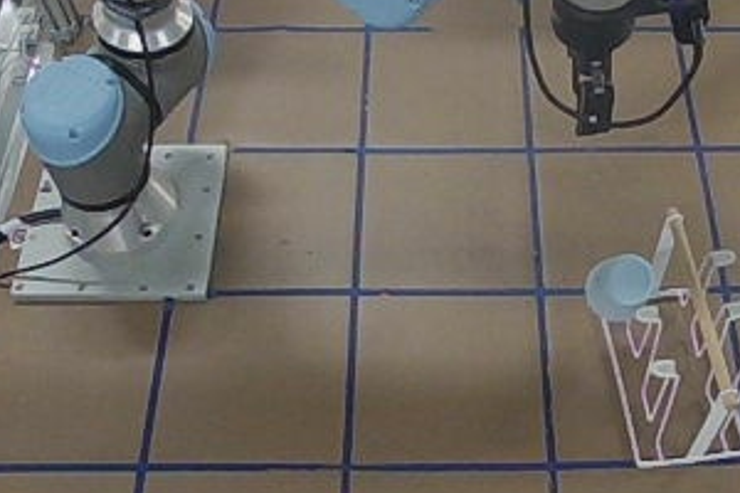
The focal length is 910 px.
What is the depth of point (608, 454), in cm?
106.3
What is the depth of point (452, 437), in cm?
108.2
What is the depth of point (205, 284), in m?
1.177
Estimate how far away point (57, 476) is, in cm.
105.6
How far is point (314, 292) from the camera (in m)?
1.184
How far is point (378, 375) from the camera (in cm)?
111.7
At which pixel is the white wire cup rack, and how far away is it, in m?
(682, 388), 1.111 m
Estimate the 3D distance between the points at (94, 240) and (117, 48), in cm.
24.5
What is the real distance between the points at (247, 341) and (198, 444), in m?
0.147
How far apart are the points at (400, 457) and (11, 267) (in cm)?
58.3
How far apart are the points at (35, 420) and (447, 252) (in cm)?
55.1
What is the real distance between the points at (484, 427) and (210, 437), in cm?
32.6
